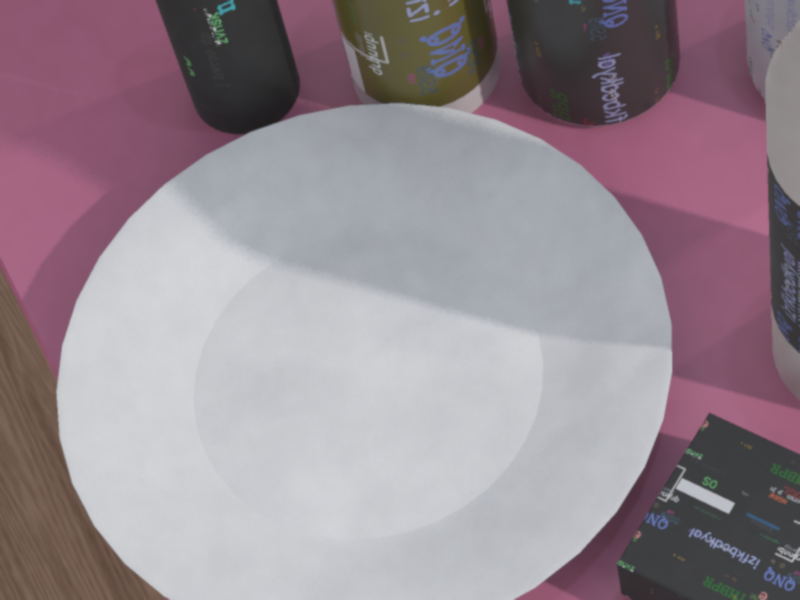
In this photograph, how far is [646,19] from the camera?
3.515ft

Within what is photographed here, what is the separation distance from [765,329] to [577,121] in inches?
5.27

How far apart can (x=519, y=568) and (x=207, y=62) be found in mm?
273

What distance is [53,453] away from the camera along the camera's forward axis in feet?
6.43

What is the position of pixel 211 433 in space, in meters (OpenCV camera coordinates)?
(-0.081, 0.057, 1.071)

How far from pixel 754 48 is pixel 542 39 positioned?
9.5 centimetres

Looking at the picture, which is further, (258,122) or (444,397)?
(258,122)

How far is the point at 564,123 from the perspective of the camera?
3.717 ft

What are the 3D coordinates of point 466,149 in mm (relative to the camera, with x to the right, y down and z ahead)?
(30, -67, 1112)

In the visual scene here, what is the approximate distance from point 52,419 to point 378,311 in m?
0.93

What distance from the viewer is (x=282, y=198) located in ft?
3.67

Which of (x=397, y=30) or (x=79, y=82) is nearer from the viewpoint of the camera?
(x=397, y=30)

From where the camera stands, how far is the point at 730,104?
112.6 cm

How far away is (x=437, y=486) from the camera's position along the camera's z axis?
1.04m

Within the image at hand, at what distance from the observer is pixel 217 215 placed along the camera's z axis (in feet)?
3.66

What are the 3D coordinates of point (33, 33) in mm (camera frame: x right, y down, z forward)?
(-176, -128, 1204)

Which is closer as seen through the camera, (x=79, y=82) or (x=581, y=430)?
(x=581, y=430)

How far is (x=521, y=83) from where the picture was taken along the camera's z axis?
1.14 meters

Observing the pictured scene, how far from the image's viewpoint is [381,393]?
3.508ft

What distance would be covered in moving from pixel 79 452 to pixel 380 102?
214mm
